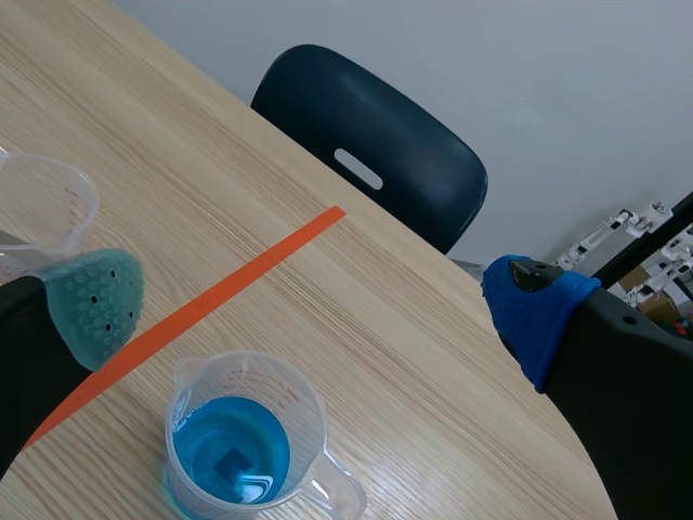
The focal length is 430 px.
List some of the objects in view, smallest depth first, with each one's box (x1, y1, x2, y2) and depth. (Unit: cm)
clear plastic measuring cup: [166, 351, 366, 520], 32.6 cm
orange tape strip: [24, 207, 345, 447], 33.0 cm
clear plastic measuring cup: [0, 148, 99, 285], 37.9 cm
dark blue chair: [251, 44, 487, 252], 72.7 cm

